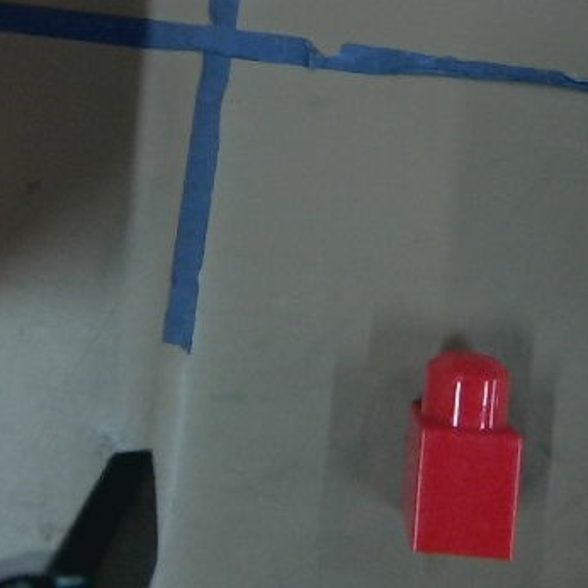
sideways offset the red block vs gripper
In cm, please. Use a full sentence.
Measured sideways from the fingers, the position of the red block is 2.7cm to the right.
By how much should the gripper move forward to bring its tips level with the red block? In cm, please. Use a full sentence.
The approach-axis offset between the TCP and the red block is 7.4cm.
